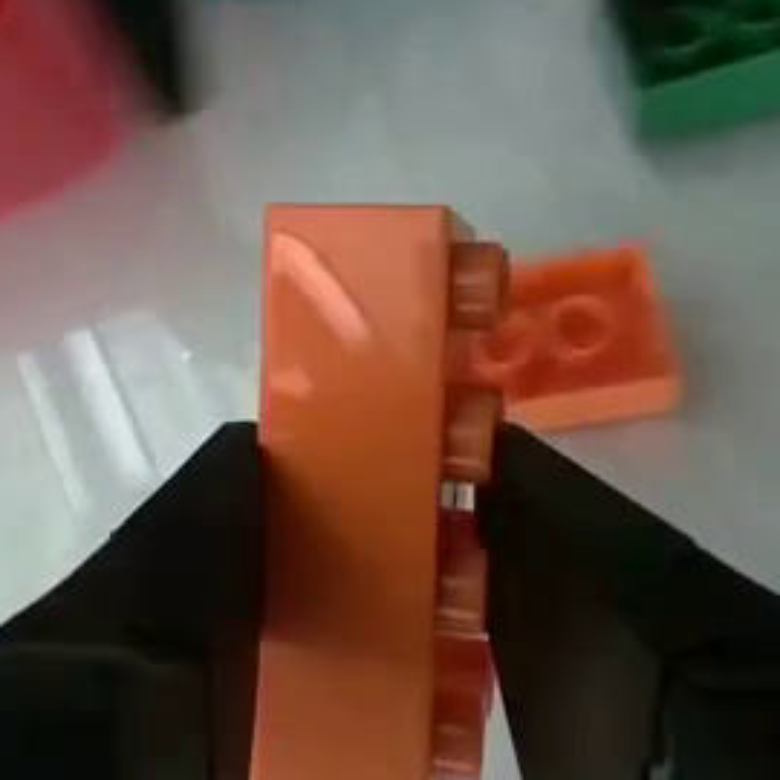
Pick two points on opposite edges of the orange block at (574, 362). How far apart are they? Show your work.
True span ≈ 3.4 cm
Edge pixels: (554, 260), (587, 424)
Span in the image = √((587 − 554)² + (424 − 260)²) = 167 px
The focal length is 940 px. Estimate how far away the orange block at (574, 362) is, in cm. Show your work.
Depth = focal length × true span / span in the image = 940 × 3.4 / 167 = 19.1 cm
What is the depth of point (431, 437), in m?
0.089
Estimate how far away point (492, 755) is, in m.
0.184
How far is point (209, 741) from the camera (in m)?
0.069
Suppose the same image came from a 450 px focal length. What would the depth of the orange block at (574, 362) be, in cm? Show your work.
Depth = focal length × true span / span in the image = 450 × 3.4 / 167 = 9.2 cm
